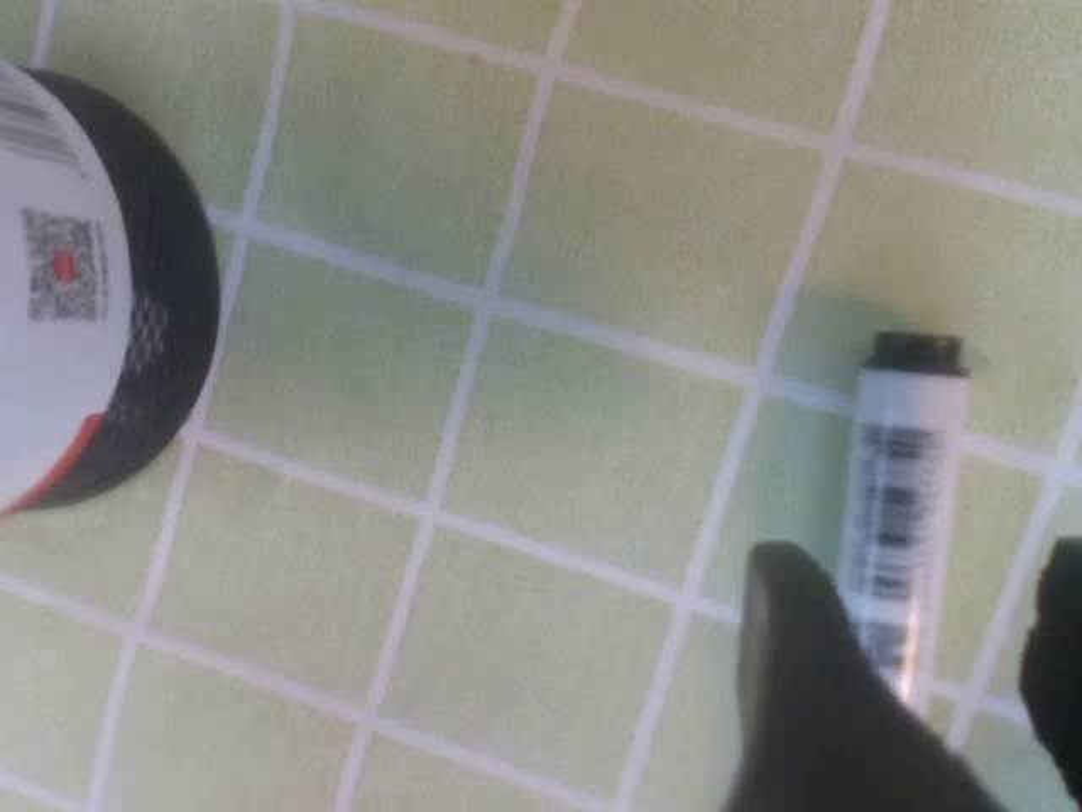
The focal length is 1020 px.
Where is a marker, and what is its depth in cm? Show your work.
Pixel: (905, 510)
Opposite edges: (844, 514), (953, 527)
Apparent size = √((953 - 844)² + (527 - 514)²) = 110 px
True size ≈ 1.8 cm
Depth = focal length × true size / apparent size = 1020 × 1.8 / 110 = 16.7 cm
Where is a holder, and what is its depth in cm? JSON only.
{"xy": [85, 288], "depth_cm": 14.9}
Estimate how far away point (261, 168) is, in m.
0.19
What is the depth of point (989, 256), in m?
0.17
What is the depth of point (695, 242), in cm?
17.7
